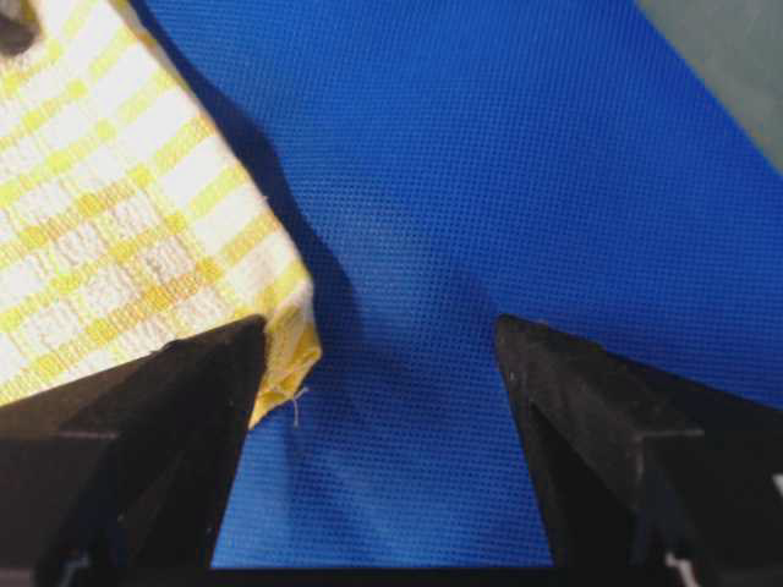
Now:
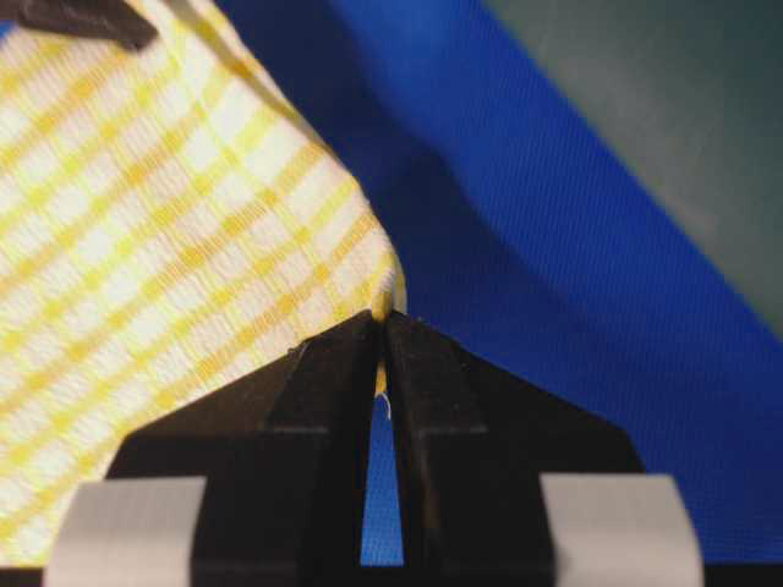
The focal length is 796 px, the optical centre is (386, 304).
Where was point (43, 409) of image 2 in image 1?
out of view
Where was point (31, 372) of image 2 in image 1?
out of view
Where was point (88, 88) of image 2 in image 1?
out of view
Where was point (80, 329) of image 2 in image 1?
out of view
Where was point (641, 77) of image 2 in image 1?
out of view
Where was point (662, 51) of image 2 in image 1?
out of view
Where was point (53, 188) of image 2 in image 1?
out of view
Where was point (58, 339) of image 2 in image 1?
out of view
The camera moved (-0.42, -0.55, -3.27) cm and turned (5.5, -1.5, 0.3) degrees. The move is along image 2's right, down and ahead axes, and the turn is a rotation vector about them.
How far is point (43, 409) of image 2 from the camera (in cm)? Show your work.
Match in image 1: out of view, so can't triangulate
Depth by eye ≈ 19.4 cm
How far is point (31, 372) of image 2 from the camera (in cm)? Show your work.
Match in image 1: out of view, so can't triangulate
Depth by eye ≈ 19.5 cm
